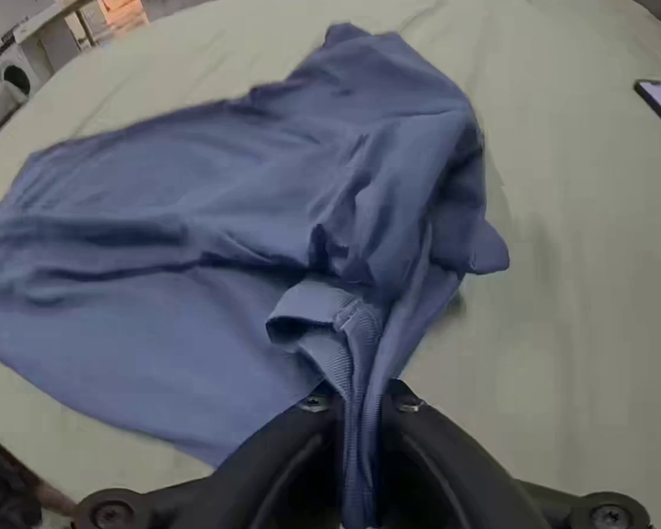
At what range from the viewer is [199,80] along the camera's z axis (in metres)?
0.39

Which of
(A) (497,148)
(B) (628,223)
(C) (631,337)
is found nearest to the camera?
(C) (631,337)

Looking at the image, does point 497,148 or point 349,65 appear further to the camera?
point 349,65

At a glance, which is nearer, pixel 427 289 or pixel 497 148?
pixel 427 289

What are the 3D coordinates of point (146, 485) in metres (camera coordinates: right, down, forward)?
(-0.101, 0.119, 0.139)

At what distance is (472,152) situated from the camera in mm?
208

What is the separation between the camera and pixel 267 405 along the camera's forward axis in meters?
0.13

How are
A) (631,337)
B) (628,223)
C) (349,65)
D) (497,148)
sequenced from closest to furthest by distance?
(631,337)
(628,223)
(497,148)
(349,65)

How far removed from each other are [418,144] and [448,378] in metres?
0.12

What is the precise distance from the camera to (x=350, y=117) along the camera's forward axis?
220mm

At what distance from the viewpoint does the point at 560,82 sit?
0.26 meters

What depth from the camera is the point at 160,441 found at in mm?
150

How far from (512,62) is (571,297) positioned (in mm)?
290

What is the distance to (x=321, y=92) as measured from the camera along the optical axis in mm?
277

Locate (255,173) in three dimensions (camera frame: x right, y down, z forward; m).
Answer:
(-0.047, -0.055, 0.198)

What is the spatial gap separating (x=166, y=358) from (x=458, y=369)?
5.55 inches

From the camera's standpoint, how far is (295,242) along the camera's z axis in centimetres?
15.5

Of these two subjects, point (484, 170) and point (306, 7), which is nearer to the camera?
point (484, 170)

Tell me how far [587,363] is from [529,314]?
42 millimetres

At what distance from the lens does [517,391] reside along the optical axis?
0.439 ft

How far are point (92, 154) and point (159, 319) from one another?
1.009ft

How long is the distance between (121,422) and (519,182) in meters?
0.29

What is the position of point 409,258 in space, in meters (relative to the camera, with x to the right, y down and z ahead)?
(0.033, -0.002, 0.136)
